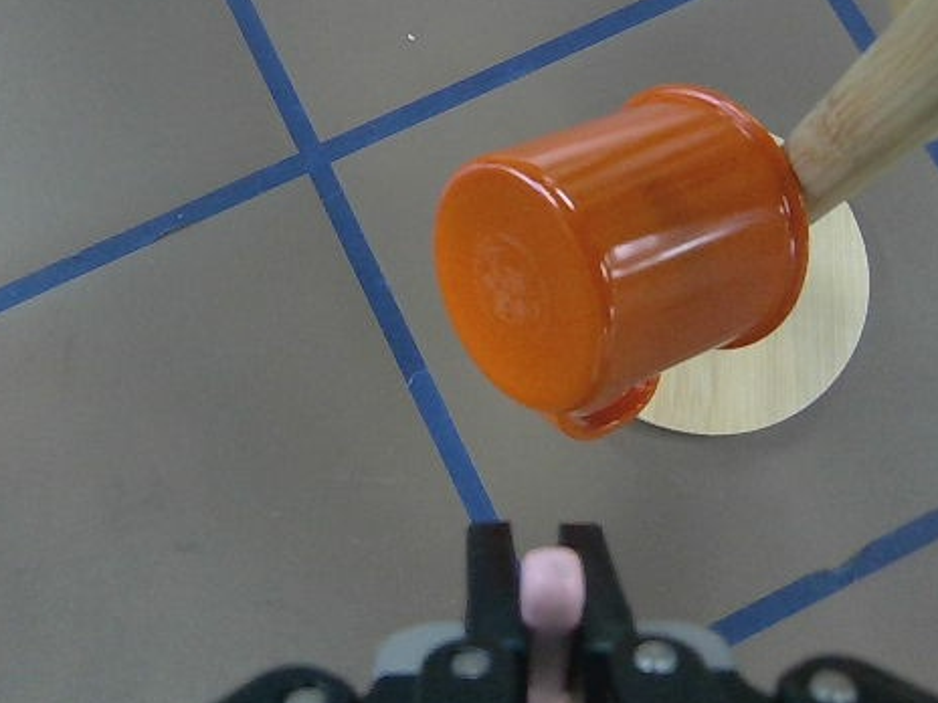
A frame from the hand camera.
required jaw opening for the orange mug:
6cm.
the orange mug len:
9cm.
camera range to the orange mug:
21cm.
